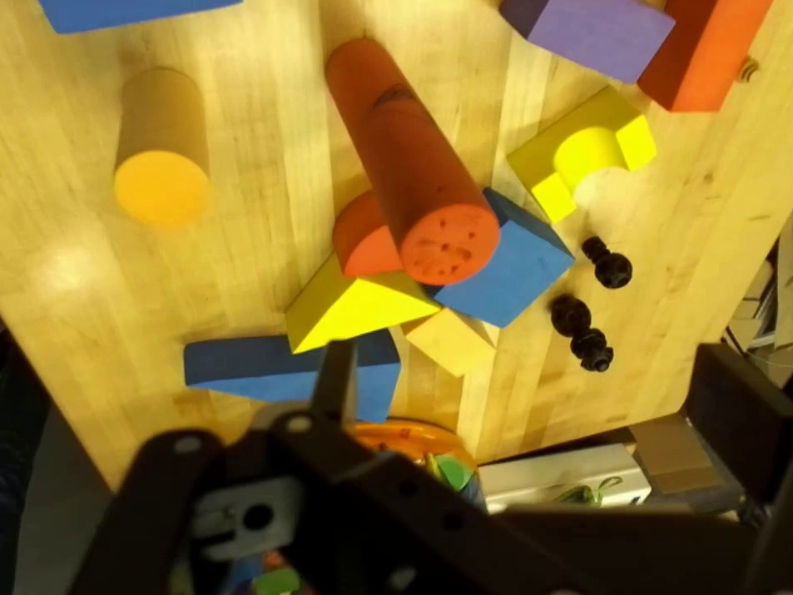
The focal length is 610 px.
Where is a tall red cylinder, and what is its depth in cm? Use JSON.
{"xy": [413, 161], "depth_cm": 22.3}
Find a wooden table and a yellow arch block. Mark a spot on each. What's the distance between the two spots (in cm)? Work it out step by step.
Wooden table: at (262, 161), depth ≈ 34.1 cm
Yellow arch block: at (546, 145), depth ≈ 37.5 cm
Offset in the image plane ≈ 16.7 cm
Depth offset = 37.5 - 34.1 = 3.4 cm
Total distance = √(offset in the image plane² + depth offset²) = √(16.7² + 3.4²) = 17.0 cm
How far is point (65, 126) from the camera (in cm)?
29.8
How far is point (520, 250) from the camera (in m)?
0.40
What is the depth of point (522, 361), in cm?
55.1
